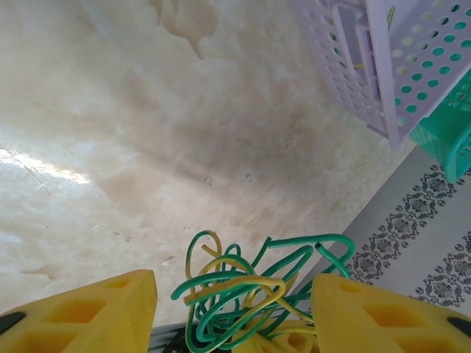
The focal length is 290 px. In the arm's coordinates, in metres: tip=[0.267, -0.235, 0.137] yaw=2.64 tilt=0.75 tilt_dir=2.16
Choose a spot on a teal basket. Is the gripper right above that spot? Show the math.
Teal basket: pixel (442, 134)
Going straight down, the gripper lands at: (95, 120)
Gap right in the picture: about 0.334 m
Gap up in the picture: about -0.103 m
Picture right, in the arm's axes = (cos(yaw), sin(yaw)) = (cos(2.64), sin(2.64)) = (-0.877, 0.481)
Picture up, in the arm's axes = (-sin(yaw), cos(yaw)) = (-0.481, -0.877)
Move = gap right * picture right + gap up * picture up = 0.334 * (-0.877, 0.481) + (-0.103) * (-0.481, -0.877) = (-0.243, 0.251) m
New position = tip + move = (0.267, -0.235) + (-0.243, 0.251) = (0.024, 0.016) m
Length of the move = sqrt((-0.243)^2 + 0.251^2) = 0.349 m
Lined up (within 0.02 m)? 0.349 >= 0.02, so no
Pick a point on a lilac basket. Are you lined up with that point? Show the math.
Lilac basket: pixel (390, 71)
Going straight down, the gripper lands at: (95, 120)
Gap right in the picture: about 0.146 m
Gap up in the picture: about 0.019 m
Picture right, in the arm's axes = (cos(yaw), sin(yaw)) = (cos(2.64), sin(2.64)) = (-0.877, 0.481)
Picture up, in the arm's axes = (-sin(yaw), cos(yaw)) = (-0.481, -0.877)
Move = gap right * picture right + gap up * picture up = 0.146 * (-0.877, 0.481) + 0.019 * (-0.481, -0.877) = (-0.137, 0.054) m
New position = tip + move = (0.267, -0.235) + (-0.137, 0.054) = (0.130, -0.181) m
Length of the move = sqrt((-0.137)^2 + 0.054^2) = 0.147 m
Lined up (within 0.02 m)? 0.147 >= 0.02, so no
